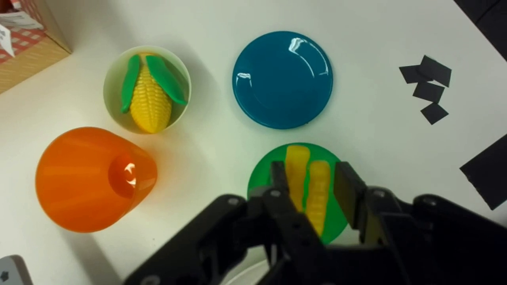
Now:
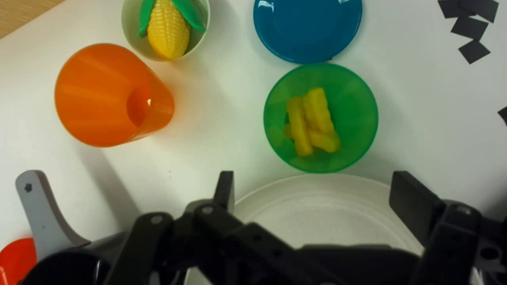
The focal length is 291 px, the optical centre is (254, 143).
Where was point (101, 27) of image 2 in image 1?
[81, 97]
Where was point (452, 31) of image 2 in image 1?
[414, 95]
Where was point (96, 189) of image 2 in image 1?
[75, 262]
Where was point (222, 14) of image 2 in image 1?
[203, 82]
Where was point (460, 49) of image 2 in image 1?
[422, 111]
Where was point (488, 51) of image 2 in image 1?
[446, 113]
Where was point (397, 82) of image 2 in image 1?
[370, 142]
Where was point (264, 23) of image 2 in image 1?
[244, 94]
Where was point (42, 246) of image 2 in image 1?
out of view
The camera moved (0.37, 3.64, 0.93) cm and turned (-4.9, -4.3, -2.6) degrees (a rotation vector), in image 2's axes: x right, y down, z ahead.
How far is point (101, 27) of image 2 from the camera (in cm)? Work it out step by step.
Same point in image 1: (81, 97)
Lens distortion: small
Without the rotation = (81, 97) rotated by (4.9, 4.3, 2.6) degrees = (109, 66)
Parallax in y = 66 − 27 = 39 px
Pixels from centre = 66 − 143 = -77 px
Depth = (focal length × move down − pixels from centre × move ahead) ÷ parallax = (291 × 3.64 − (-77) × 0.93) ÷ 39 = (1059.24 − (-71.61)) ÷ 39 = 1130.85 ÷ 39 = 29.0 cm
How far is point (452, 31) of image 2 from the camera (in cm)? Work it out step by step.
Same point in image 1: (414, 95)
Lens distortion: small
Without the rotation = (414, 95) rotated by (4.9, 4.3, 2.6) degrees = (450, 74)
Parallax in y = 74 − 31 = 43 px
Pixels from centre = 74 − 143 = -69 px
Depth = (focal length × move down − pixels from centre × move ahead) ÷ parallax = (291 × 3.64 − (-69) × 0.93) ÷ 43 = (1059.24 − (-64.17)) ÷ 43 = 1123.41 ÷ 43 = 26.1 cm
